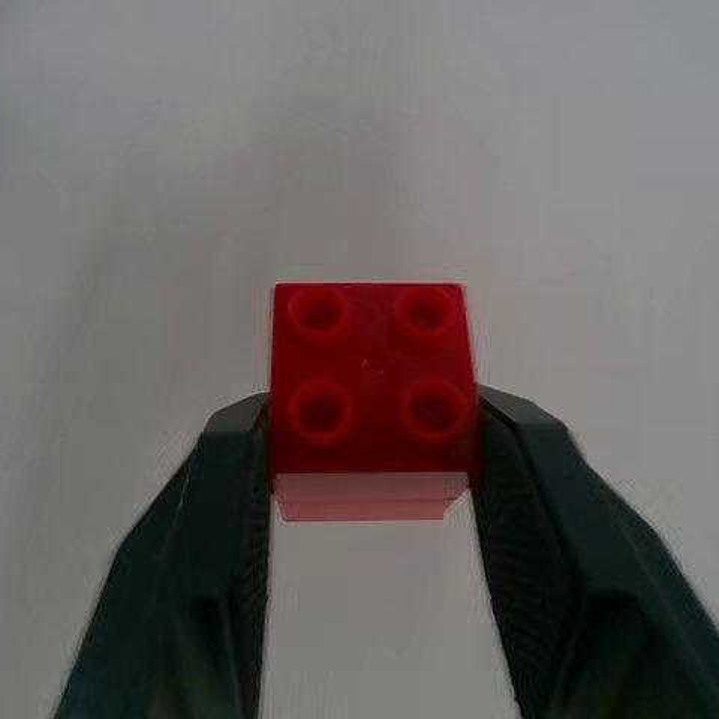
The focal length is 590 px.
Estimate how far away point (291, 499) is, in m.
0.10
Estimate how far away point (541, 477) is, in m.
0.07
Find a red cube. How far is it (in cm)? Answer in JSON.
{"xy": [375, 441], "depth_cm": 8.4}
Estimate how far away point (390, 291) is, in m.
0.09
